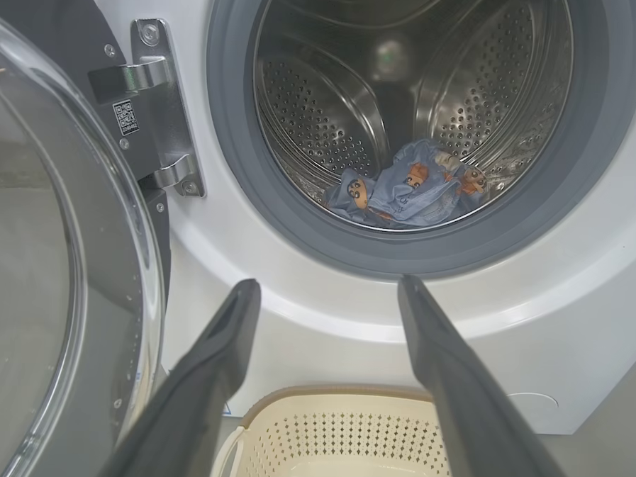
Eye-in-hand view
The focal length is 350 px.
Input: How much deeper does the point at x=456, y=257 sit in the image than the point at x=467, y=360? Answer in meters. Just the number.
Output: 0.266
Input: What depth does the camera see the point at x=367, y=281 at? Answer in meters. Just the number.
Output: 0.363
Input: Which is closer to the camera if you compare the point at x=361, y=239 and the point at x=226, y=58?
Output: point at x=226, y=58
Input: Is the gap between the camera and the point at x=257, y=177 smaller than 0.7 metres?
Output: yep
Input: how far the point at x=367, y=281 from the point at x=171, y=86
Answer in meters. Just the number.
Output: 0.250
